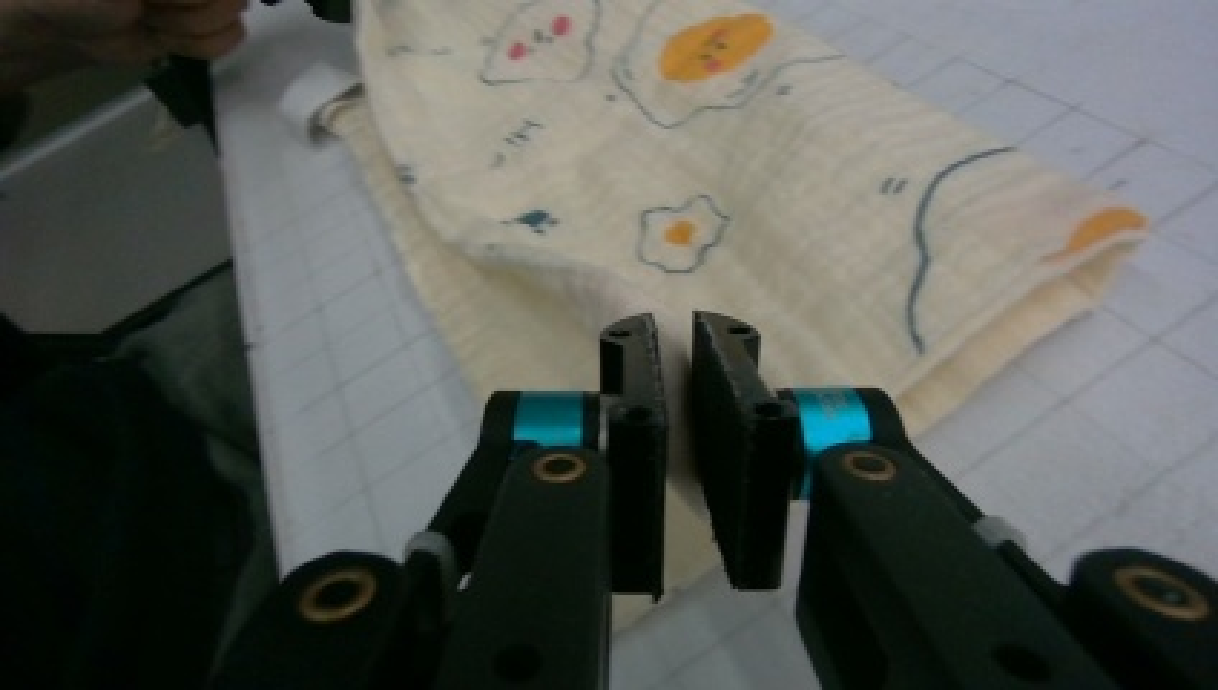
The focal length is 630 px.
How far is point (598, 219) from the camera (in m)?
0.190
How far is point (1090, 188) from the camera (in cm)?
14.9
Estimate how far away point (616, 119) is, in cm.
21.7
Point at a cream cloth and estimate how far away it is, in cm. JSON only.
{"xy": [636, 156], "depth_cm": 20.3}
